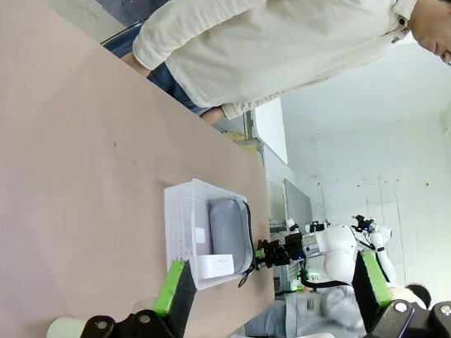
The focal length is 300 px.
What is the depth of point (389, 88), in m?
2.738
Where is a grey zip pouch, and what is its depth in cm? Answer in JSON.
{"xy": [229, 212], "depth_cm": 74.5}
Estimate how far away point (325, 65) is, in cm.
68.1
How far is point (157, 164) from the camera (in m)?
0.586
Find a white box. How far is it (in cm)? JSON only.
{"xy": [187, 213], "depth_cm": 55.4}
